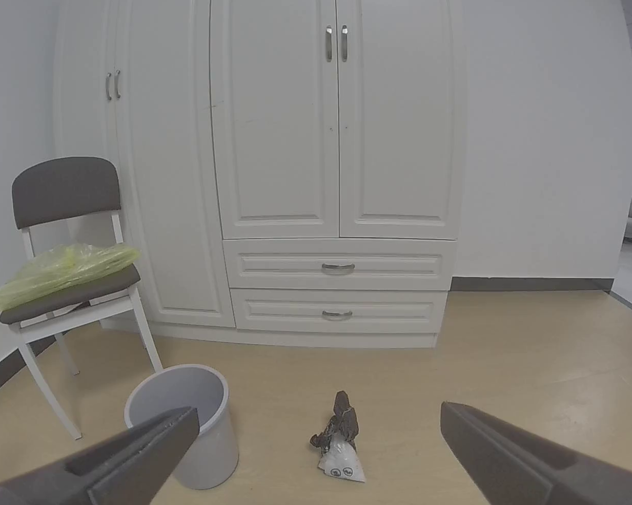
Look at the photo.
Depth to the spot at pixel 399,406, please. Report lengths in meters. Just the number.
0.705
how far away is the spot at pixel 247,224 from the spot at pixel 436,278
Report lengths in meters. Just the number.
0.670
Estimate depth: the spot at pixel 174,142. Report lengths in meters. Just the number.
0.805
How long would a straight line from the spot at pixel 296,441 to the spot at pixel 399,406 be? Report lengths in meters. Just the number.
0.325
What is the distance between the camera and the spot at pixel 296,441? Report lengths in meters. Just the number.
0.601
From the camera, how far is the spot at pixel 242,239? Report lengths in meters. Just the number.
0.888
